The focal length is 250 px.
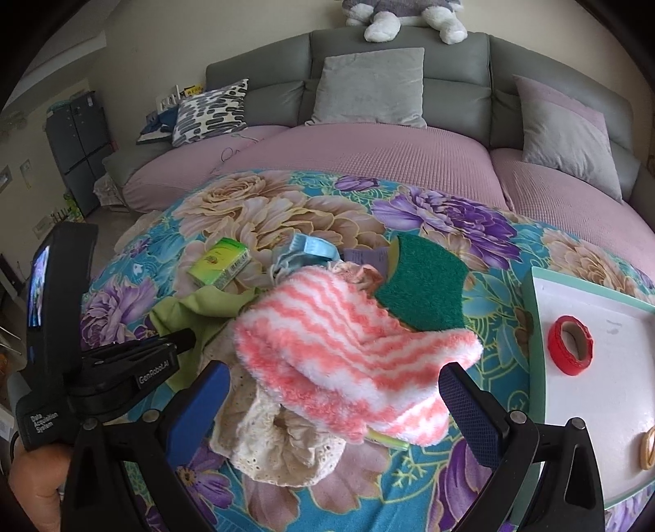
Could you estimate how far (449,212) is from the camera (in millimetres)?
307

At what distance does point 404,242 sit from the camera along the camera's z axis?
205 mm

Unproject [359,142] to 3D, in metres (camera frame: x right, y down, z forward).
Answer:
(0.067, -0.356, 0.537)

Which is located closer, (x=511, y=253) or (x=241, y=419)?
(x=241, y=419)

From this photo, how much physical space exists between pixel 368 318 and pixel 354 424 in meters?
0.076

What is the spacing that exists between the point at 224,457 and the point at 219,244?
222 millimetres

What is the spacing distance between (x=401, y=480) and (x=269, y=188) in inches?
16.74

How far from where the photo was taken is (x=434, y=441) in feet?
0.416

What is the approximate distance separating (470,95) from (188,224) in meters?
0.965

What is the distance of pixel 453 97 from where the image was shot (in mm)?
616

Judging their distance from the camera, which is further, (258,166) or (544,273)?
(258,166)

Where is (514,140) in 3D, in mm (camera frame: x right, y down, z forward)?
(637, -516, 588)

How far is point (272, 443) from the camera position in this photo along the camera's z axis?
0.443 ft

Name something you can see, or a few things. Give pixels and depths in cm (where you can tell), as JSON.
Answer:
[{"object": "dark cabinet", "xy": [77, 160]}, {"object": "spotted cushion", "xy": [208, 110], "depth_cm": 84.9}, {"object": "white tray", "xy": [593, 351]}, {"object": "wall", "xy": [184, 37]}, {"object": "small tan ring", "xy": [647, 449]}, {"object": "plush toy", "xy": [405, 18]}]

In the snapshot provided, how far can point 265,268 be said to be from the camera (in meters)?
0.266

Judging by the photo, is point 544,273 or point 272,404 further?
point 544,273

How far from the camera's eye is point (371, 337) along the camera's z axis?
16.3 cm

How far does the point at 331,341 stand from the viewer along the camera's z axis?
121 millimetres
